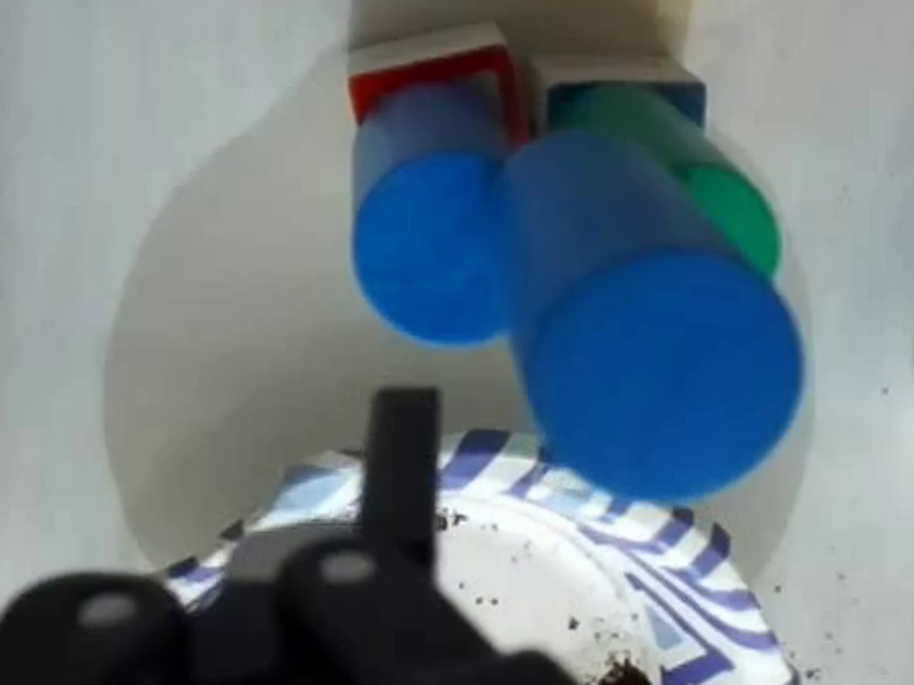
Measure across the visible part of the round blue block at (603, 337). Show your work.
True size ≈ 2.6 cm
Edge pixels: (530, 403), (719, 235)
Apparent size = √((719 - 530)² + (403 - 235)²) = 253 px
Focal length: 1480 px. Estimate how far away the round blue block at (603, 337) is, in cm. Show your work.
Depth = focal length · true size / apparent size = 1480 · 2.6 / 253 = 15.2 cm
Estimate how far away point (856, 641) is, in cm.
34.4
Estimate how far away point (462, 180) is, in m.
0.208
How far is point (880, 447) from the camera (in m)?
0.326
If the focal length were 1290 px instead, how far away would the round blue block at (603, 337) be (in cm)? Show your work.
Depth = focal length · true size / apparent size = 1290 · 2.6 / 253 = 13.3 cm
